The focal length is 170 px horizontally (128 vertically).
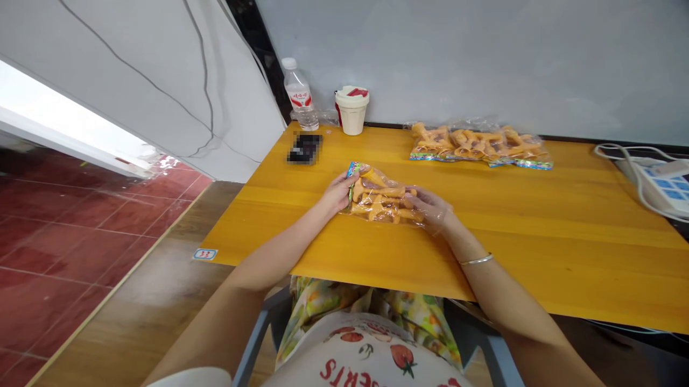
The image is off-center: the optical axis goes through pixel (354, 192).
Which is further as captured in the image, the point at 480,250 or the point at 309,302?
the point at 309,302

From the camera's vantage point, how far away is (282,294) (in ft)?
1.779

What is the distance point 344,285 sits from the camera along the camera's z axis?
47.0 centimetres

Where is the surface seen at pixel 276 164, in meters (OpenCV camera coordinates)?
(-0.214, -0.101, 0.465)

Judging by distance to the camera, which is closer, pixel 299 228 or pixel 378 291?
pixel 299 228

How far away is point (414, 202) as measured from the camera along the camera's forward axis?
1.108 feet

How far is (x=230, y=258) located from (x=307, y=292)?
258mm

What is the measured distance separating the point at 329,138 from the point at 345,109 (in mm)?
124

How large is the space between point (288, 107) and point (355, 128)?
10.25 inches

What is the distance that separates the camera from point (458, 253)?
308mm

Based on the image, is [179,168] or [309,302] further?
[179,168]

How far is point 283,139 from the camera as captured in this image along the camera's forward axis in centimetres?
54.0

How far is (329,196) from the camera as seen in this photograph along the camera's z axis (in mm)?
344

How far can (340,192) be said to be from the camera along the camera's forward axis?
0.350m

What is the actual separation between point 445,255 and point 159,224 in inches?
75.93

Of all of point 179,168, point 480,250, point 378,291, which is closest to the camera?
point 480,250

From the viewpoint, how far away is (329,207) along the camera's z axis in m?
0.343

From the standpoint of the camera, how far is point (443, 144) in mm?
473

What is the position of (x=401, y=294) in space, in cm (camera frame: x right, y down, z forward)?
(13.1, 37.5, 47.3)

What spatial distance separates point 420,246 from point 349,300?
1.006 feet

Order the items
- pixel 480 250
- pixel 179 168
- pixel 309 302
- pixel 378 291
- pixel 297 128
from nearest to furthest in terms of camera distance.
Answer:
pixel 480 250 < pixel 309 302 < pixel 378 291 < pixel 297 128 < pixel 179 168

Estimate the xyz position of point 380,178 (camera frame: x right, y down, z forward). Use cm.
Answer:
(5.8, -4.0, 38.0)

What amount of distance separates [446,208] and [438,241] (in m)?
0.089
